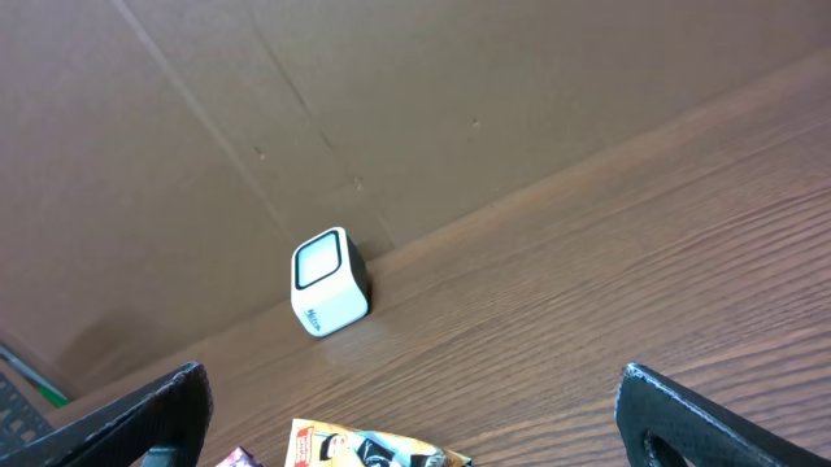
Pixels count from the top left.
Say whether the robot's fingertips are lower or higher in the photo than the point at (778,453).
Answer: higher
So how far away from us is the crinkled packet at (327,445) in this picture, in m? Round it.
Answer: approximately 0.28 m
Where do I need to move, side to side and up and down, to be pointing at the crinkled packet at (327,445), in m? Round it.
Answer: 0.06 m to the left, then 0.18 m down
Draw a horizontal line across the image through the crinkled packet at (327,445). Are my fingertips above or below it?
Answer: above
